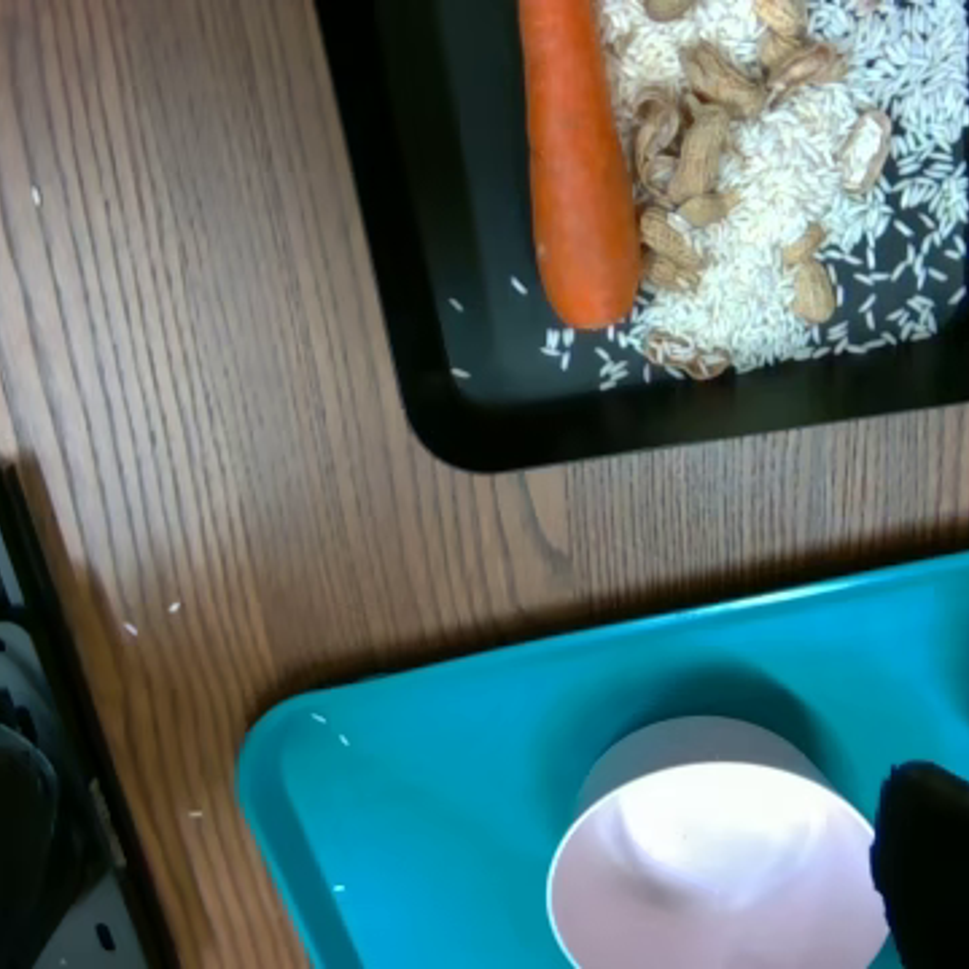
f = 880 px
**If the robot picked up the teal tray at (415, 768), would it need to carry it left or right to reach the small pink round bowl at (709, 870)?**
right

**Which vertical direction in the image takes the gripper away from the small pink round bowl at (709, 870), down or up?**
up

